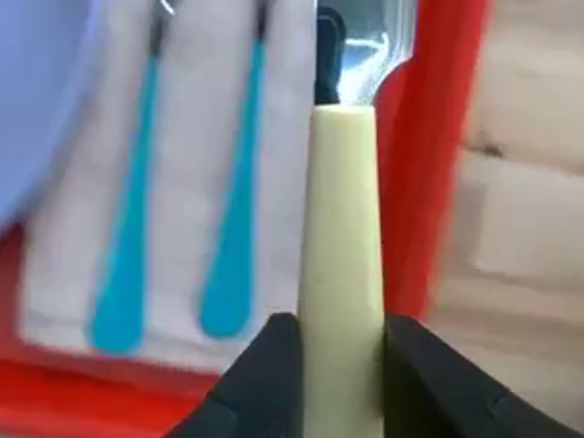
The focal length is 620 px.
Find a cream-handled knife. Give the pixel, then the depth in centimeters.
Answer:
(346, 173), 9.7 centimeters

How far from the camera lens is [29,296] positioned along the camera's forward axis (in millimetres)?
230

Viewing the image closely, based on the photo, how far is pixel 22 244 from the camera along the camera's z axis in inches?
9.69

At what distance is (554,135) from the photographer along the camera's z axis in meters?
0.252

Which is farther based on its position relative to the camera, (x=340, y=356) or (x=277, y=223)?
(x=277, y=223)

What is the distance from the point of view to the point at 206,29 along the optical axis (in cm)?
24.1

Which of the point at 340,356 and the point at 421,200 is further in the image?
the point at 421,200

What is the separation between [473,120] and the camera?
0.824ft

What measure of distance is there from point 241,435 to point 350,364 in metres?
0.036

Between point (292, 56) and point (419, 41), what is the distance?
50 millimetres

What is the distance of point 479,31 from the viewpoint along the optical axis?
0.743ft

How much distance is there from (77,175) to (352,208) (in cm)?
16.6

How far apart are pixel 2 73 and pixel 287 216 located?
123 mm

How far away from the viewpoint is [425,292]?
0.231 metres

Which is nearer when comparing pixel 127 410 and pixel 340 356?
pixel 340 356

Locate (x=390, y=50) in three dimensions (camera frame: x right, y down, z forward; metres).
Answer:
(0.015, -0.026, 0.096)

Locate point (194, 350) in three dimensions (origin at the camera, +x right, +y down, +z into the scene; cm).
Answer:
(-3.7, 5.1, 23.8)

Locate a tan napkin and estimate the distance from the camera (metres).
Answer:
(179,271), 0.242 metres

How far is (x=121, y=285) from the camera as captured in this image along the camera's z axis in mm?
235
